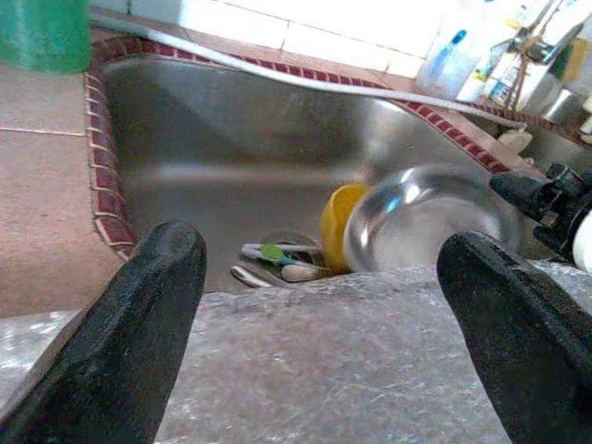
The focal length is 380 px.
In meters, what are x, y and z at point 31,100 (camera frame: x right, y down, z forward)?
(-0.163, -0.075, 0.225)

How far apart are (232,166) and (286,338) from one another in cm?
37.5

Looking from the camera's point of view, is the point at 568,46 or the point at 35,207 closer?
the point at 35,207

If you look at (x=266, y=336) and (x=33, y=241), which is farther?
(x=33, y=241)

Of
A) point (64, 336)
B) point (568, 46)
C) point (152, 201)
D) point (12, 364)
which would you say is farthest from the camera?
point (568, 46)

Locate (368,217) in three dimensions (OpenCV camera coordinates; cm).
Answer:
(7.1, -0.5, 37.7)

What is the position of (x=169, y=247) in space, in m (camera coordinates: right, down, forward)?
(-0.029, 0.006, 0.084)

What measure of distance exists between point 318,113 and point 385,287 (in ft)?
1.192

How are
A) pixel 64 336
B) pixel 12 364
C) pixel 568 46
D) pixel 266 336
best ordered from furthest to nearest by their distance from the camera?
pixel 568 46 > pixel 266 336 > pixel 12 364 > pixel 64 336

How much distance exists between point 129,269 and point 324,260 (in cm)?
35.5

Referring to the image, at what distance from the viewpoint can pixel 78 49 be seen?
26.0 centimetres

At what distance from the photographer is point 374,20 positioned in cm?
53.1

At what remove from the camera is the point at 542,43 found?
2.039 ft

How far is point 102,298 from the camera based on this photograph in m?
0.067

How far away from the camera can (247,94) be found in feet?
1.403

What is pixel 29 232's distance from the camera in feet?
0.495

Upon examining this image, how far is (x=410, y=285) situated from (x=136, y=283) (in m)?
0.131

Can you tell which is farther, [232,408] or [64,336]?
[232,408]

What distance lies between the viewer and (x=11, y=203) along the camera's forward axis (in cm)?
16.0

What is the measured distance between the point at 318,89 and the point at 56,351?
447mm

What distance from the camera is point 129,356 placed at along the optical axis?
0.199ft

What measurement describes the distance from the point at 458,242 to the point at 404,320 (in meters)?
0.069

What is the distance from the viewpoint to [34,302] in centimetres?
12.8
